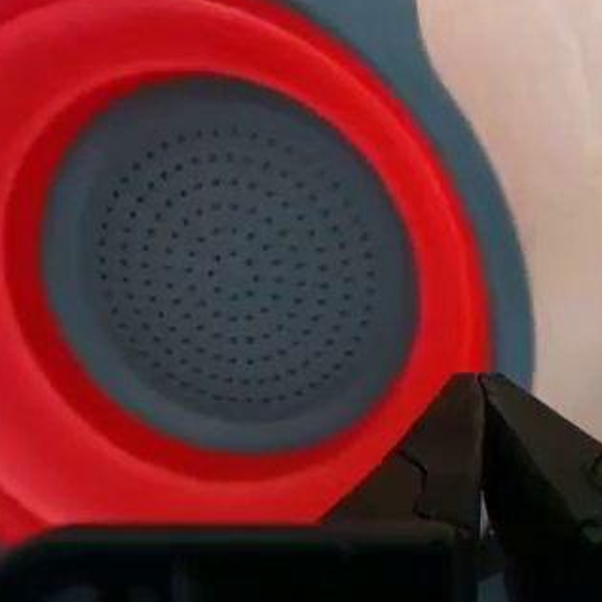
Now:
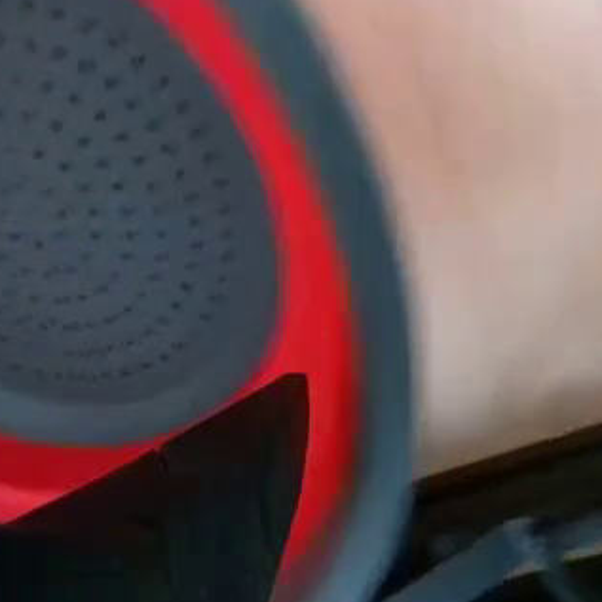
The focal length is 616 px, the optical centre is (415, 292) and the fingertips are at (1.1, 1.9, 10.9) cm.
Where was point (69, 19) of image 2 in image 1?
[278, 144]
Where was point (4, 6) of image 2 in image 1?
[239, 137]
